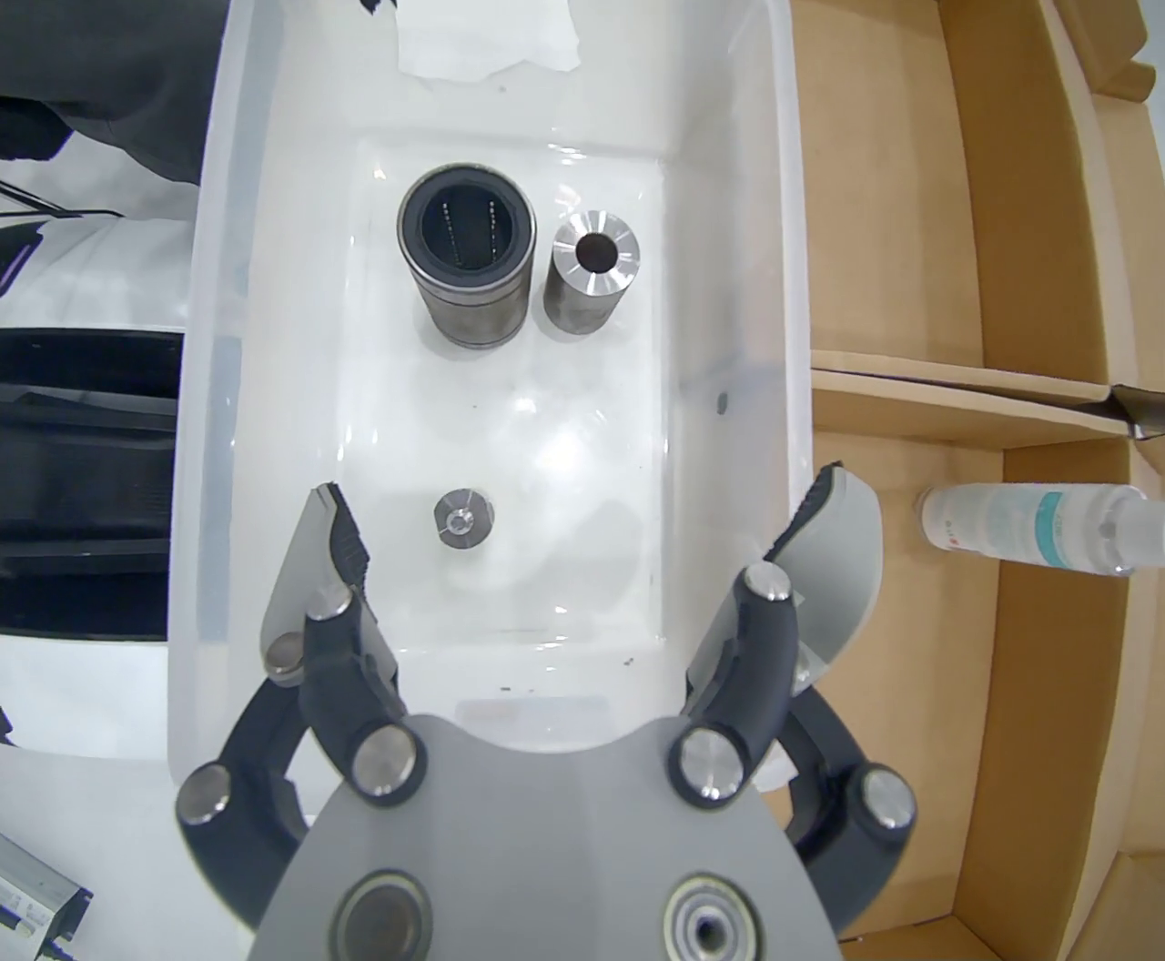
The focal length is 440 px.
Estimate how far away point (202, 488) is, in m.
0.12
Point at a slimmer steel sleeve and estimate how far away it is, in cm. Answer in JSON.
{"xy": [593, 274], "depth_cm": 18.3}
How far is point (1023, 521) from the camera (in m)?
0.19
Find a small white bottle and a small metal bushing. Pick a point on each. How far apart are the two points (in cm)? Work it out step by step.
Small white bottle: at (1019, 530), depth ~ 19.0 cm
Small metal bushing: at (462, 522), depth ~ 17.3 cm
Gap in the image plane ~ 25.6 cm
Depth gap = 19.0 - 17.3 = 1.7 cm
Straight-line distance = sqrt(gap in the image plane**2 + depth gap**2) = sqrt(25.6**2 + 1.7**2) = 25.7 cm
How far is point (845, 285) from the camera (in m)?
0.25
